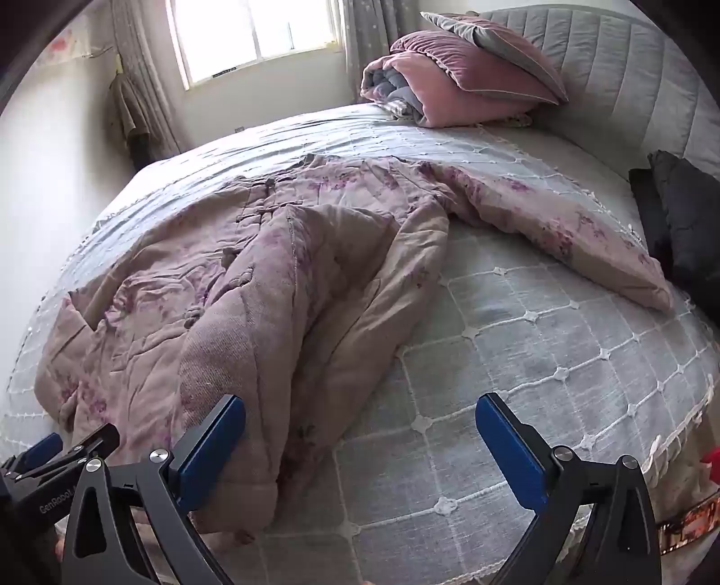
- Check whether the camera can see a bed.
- yes
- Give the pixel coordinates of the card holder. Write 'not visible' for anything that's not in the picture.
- not visible
